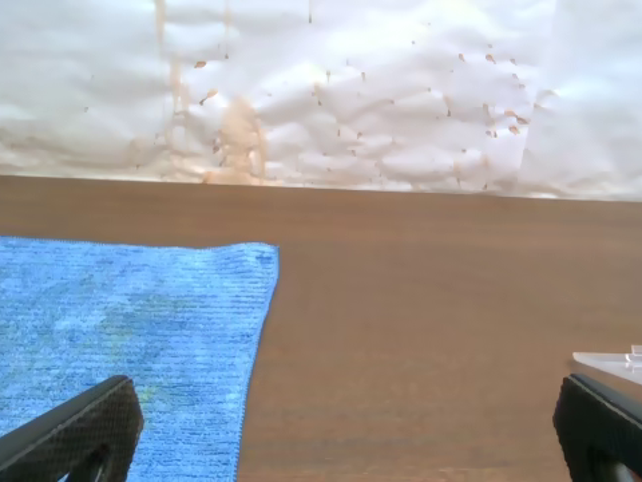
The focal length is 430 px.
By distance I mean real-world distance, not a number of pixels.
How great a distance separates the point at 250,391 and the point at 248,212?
11.07 inches

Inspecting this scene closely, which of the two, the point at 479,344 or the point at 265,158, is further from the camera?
the point at 265,158

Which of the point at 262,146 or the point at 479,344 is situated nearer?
the point at 479,344

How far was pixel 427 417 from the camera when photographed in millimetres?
290

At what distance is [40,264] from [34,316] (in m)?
0.084

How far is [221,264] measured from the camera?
0.435 meters

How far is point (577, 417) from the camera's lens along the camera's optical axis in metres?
0.082

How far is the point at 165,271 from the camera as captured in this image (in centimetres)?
42.5

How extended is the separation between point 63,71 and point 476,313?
1.904 ft

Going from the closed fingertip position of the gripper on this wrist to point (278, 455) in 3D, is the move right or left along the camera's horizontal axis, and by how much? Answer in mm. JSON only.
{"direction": "left", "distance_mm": 30}

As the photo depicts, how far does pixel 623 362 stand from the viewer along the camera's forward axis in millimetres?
334

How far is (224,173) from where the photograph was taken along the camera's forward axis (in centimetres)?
61.7

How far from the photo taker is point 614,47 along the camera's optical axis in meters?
0.523

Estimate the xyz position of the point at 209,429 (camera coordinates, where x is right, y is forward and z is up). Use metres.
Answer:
(-0.071, 0.276, -0.119)

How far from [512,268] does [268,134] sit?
13.90 inches

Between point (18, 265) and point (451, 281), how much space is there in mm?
422

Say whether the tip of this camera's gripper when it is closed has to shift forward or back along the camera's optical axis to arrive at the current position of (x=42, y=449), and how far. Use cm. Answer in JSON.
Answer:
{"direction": "back", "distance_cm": 2.3}

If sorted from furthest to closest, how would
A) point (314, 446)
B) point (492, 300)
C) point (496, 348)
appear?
point (492, 300) → point (496, 348) → point (314, 446)

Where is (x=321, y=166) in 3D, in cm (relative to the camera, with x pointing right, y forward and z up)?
(0.2, 60.6, 10.3)

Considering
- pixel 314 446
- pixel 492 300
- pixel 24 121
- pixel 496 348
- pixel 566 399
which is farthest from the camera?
pixel 24 121

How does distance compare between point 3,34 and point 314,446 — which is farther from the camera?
point 3,34

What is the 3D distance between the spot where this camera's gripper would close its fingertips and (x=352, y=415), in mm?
210

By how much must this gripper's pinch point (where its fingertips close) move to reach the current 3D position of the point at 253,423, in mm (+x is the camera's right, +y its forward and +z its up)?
(-48, 187, -83)

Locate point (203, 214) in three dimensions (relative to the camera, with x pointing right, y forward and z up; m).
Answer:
(-0.142, 0.535, 0.032)

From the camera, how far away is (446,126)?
1.877 feet

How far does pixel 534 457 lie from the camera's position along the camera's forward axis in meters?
0.265

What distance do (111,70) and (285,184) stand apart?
26.4 cm
